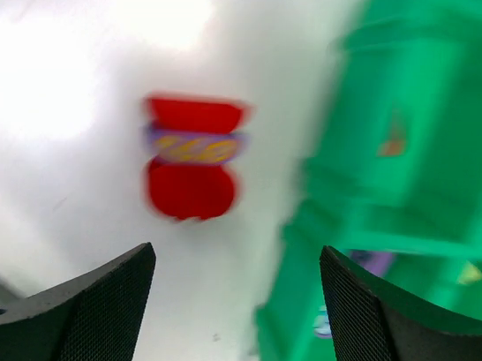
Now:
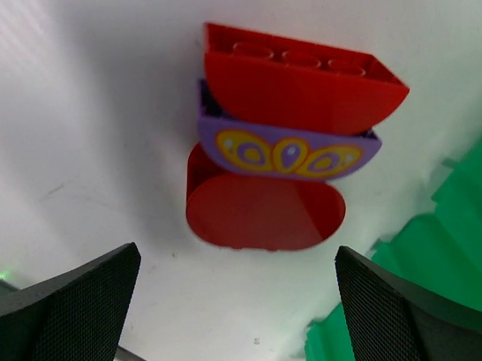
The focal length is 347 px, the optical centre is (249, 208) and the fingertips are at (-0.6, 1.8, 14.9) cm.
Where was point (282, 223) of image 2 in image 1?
[200, 197]
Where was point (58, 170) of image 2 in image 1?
[64, 187]
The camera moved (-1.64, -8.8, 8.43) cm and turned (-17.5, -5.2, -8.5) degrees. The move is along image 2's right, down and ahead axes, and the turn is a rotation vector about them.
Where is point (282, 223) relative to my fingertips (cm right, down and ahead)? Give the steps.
In image 1: (200, 197)
Lens distortion: small
Corrected for the turn = (200, 197) rotated by (17.5, 5.2, 8.5) degrees = (240, 82)
Shift in y = 82 - 223 = -141 px
Pixels from centre = 82 - 208 = -126 px
Depth = (focal length * move down - pixels from centre * move ahead) / shift = (347 * (-8.8) - (-126) * 8.43) / (-141) = (-3053.6 - (-1062.18)) / (-141) = -1991.42 / (-141) = 14.1 cm
Right of the camera = (x - centre x) * depth / focal length = (282 - 249) * 14.1 / 347 = 1.3 cm
Down from the camera = (y - centre y) * depth / focal length = (223 - 208) * 14.1 / 347 = 0.6 cm
From the fingertips = (right, down, depth) - fingertips = (1.3, 0.6, 14.1) - (-0.6, 1.8, 14.9) = (1.9, -1.2, -0.8) cm
Between the fingers? maybe
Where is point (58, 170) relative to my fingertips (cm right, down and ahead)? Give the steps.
In image 1: (64, 187)
Lens distortion: small
Corrected for the turn = (64, 187) rotated by (17.5, 5.2, 8.5) degrees = (103, 52)
Shift in y = 52 - 170 = -118 px
Pixels from centre = 52 - 208 = -156 px
Depth = (focal length * move down - pixels from centre * move ahead) / shift = (347 * (-8.8) - (-156) * 8.43) / (-118) = (-3053.6 - (-1315.08)) / (-118) = -1738.52 / (-118) = 14.7 cm
Right of the camera = (x - centre x) * depth / focal length = (58 - 249) * 14.7 / 347 = -8.1 cm
Down from the camera = (y - centre y) * depth / focal length = (170 - 208) * 14.7 / 347 = -1.6 cm
From the fingertips = (right, down, depth) - fingertips = (-8.1, -1.6, 14.7) - (-0.6, 1.8, 14.9) = (-7.5, -3.4, -0.2) cm
Between the fingers? no
